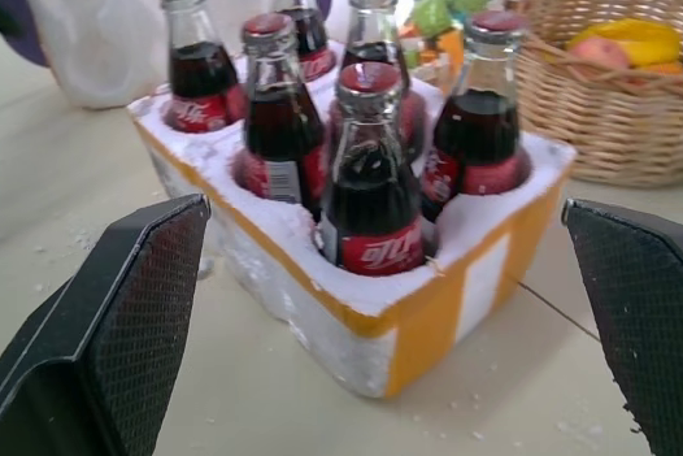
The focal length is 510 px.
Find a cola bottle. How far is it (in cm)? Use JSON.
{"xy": [372, 220], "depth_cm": 21.6}
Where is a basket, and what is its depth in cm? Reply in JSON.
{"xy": [645, 129], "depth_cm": 36.2}
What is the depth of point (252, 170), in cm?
27.6
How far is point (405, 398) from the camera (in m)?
0.280
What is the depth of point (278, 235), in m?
0.248
